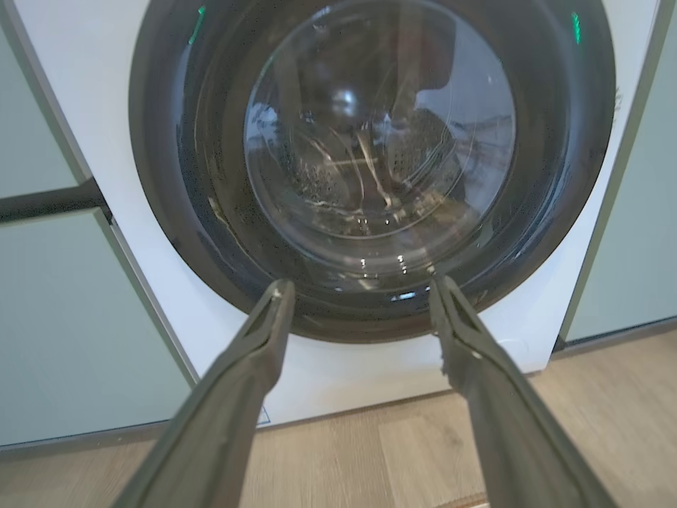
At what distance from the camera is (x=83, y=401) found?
55.8 centimetres

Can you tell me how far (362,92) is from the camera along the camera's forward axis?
35.5 centimetres

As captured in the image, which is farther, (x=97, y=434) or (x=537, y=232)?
(x=97, y=434)

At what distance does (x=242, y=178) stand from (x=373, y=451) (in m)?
0.494

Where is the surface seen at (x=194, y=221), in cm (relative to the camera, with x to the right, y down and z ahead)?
(-14.7, -3.3, 37.1)

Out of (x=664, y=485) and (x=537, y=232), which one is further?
(x=664, y=485)

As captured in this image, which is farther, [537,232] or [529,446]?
[537,232]

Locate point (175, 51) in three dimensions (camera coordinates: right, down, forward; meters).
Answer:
(-0.131, -0.164, 0.284)

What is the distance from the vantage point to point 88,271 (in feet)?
1.404

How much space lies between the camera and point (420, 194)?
1.399 feet

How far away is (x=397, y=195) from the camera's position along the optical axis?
1.398 feet

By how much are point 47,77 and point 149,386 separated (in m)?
0.433

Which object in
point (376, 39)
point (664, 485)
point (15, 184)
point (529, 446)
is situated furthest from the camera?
point (664, 485)

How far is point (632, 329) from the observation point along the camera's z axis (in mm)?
644

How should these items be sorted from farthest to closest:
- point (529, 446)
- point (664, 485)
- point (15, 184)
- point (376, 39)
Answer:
point (664, 485)
point (15, 184)
point (376, 39)
point (529, 446)

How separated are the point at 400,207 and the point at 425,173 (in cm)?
5.2

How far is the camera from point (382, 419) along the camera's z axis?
0.633 meters

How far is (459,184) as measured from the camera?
41.7cm

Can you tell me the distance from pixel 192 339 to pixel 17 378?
0.265 m

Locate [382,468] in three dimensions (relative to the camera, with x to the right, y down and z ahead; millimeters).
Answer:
(72, 351, 564)

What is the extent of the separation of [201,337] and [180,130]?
0.936 ft

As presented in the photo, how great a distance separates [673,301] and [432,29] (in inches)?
28.07

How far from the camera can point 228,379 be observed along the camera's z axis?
0.241 feet
